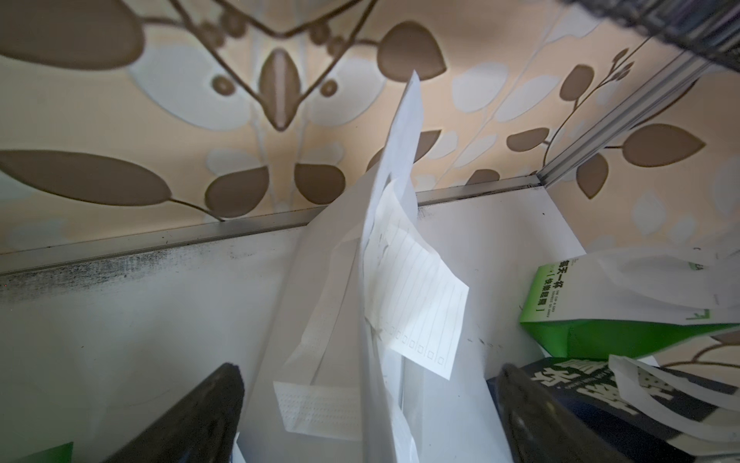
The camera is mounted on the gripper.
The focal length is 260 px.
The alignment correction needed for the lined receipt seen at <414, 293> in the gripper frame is 3.1 cm to the right and 2.6 cm down.
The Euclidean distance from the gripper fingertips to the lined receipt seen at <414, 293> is 8.5 cm.
